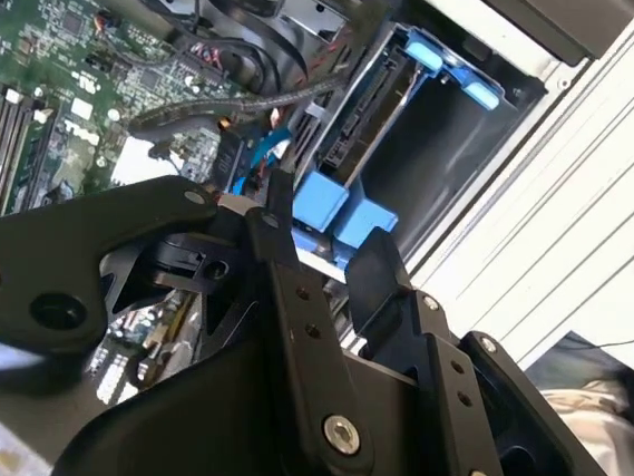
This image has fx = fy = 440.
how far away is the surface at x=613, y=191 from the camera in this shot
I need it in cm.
38.4 cm
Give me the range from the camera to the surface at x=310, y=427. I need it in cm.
6.4 cm
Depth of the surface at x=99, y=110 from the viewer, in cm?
32.7 cm
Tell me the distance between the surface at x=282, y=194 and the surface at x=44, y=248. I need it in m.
0.074 m
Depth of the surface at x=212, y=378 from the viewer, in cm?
7.3 cm
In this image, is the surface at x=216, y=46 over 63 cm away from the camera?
no
